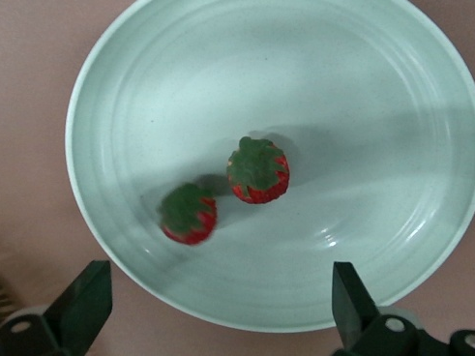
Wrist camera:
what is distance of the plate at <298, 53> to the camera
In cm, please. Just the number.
17.8
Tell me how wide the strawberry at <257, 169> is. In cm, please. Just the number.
2.9
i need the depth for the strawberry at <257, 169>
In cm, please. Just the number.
17.3
